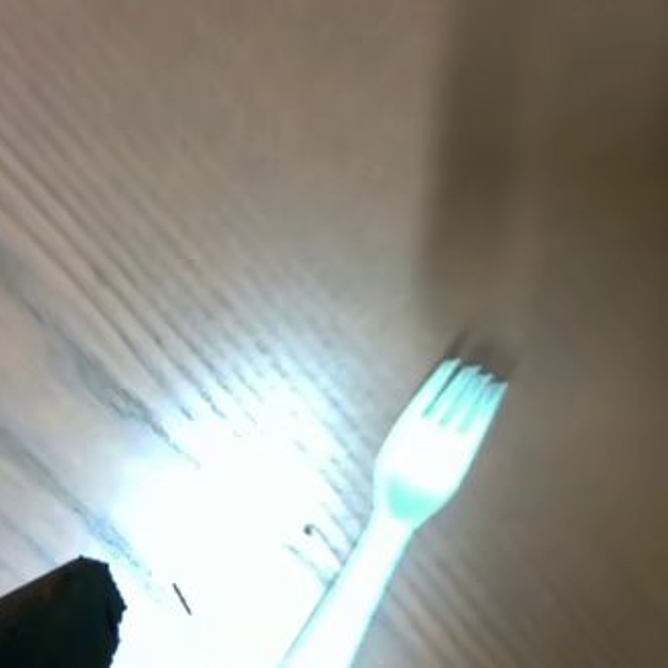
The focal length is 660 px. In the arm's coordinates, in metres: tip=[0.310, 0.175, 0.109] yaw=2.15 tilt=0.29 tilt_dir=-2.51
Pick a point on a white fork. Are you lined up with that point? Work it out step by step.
White fork: at (440, 428)
Spot straight below the gripper: (420, 409)
Gap right in the image ≈ 0.007 m
Gap up in the image ≈ -0.006 m
Image right, in the arm's axes = (cos(yaw), sin(yaw)) = (cos(2.15), sin(2.15)) = (-0.547, 0.837)
Image up, in the arm's axes = (-sin(yaw), cos(yaw)) = (-0.837, -0.547)
Move = gap right × image right + gap up × image up = 0.007 × (-0.547, 0.837) + (-0.006) × (-0.837, -0.547) = (0.001, 0.009) m
New position = tip + move = (0.310, 0.175) + (0.001, 0.009) = (0.311, 0.184) m
Length of the move = √(0.001² + 0.009²) = 0.009 m
Lined up (within 0.02 m)? 0.009 < 0.02, so yes
